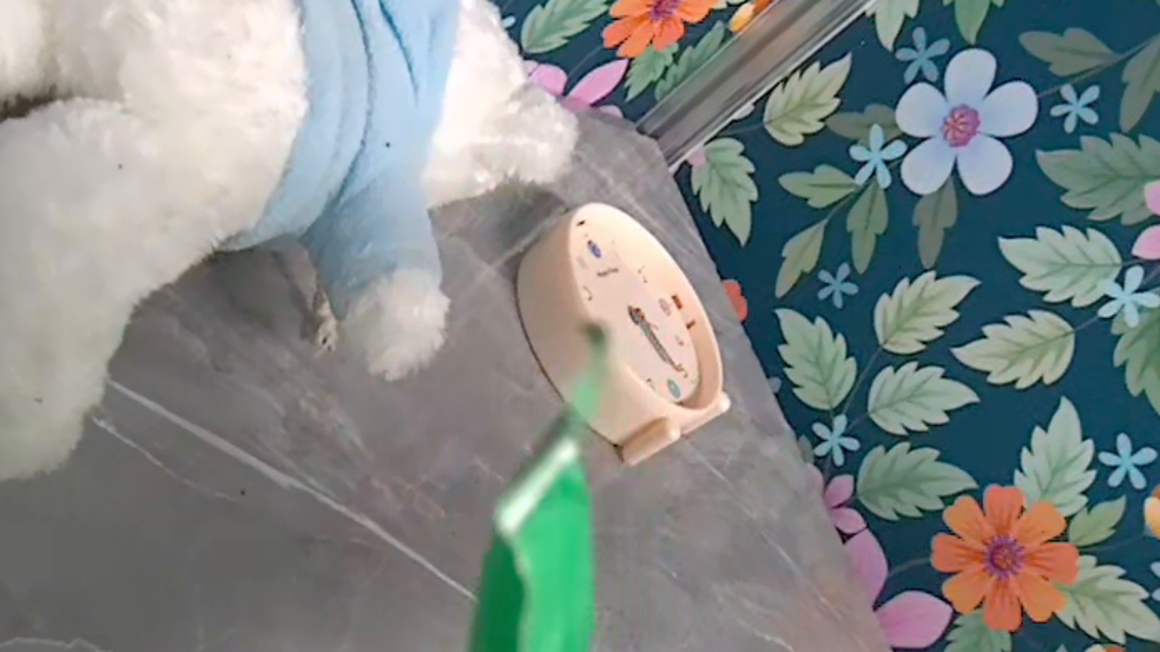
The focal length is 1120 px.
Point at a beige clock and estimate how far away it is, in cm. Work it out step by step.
Position in the image: (605, 278)
Endpoints: (550, 229), (690, 431)
Size in the image = sqrt((690 - 550)^2 + (431 - 229)^2) = 246 px
Real size ≈ 12.0 cm
Depth = focal length * real size / size in the image = 1120 * 12.0 / 246 = 54.6 cm
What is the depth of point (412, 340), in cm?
39.6
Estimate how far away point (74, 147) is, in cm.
31.6
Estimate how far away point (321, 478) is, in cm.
42.7
